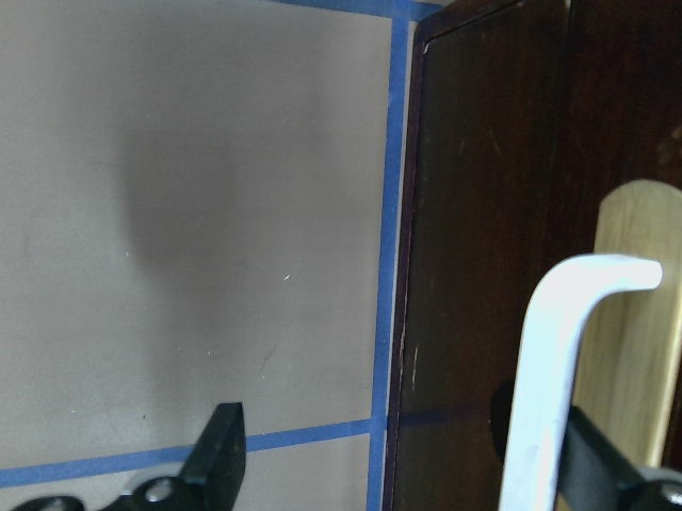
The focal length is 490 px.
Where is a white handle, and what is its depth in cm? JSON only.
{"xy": [573, 286], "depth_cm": 12.7}
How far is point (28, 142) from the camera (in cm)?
21.9
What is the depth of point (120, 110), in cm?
22.9
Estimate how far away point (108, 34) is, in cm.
22.1
